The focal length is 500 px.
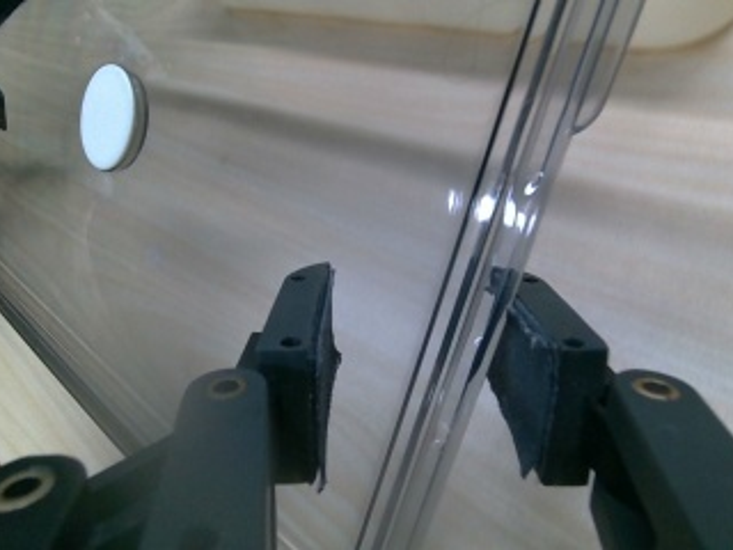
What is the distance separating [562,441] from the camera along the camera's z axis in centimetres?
7.4

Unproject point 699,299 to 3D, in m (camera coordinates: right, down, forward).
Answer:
(0.085, 0.006, 0.126)

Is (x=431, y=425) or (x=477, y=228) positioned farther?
(x=477, y=228)

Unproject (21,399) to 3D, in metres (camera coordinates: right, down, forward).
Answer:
(-0.139, 0.050, 0.199)

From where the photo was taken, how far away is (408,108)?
20.2 cm

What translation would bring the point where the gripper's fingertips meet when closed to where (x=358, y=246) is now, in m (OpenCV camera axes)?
(-0.011, -0.016, 0.063)

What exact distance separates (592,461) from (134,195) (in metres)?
0.23

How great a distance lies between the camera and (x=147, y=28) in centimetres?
33.9

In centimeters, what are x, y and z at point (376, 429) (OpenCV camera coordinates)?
(0.3, 4.1, 13.2)

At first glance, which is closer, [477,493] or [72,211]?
[477,493]

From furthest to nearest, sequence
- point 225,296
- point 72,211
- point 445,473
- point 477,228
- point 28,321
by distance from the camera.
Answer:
point 72,211 > point 28,321 > point 225,296 > point 477,228 > point 445,473

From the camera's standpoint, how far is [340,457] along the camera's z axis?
0.14 meters

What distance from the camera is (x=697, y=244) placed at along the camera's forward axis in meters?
0.13

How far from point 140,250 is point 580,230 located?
17.9cm

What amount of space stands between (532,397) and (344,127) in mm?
159

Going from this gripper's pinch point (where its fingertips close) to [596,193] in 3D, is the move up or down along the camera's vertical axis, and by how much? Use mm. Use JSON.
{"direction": "up", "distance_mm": 31}

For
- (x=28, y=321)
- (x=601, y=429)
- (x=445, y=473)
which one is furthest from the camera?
(x=28, y=321)

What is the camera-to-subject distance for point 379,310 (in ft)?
0.52

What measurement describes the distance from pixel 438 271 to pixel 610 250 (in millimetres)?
50

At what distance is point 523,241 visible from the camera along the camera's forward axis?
5.79 inches

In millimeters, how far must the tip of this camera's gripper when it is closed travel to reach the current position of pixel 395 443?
35

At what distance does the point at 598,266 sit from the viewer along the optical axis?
14.0 centimetres

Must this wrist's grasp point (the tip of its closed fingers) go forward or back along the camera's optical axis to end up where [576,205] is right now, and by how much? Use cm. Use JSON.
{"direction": "forward", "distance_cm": 4.0}

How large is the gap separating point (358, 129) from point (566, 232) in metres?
0.10

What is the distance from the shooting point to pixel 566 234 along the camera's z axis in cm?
14.8

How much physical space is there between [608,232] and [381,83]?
0.391 feet

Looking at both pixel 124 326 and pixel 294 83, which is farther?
pixel 294 83
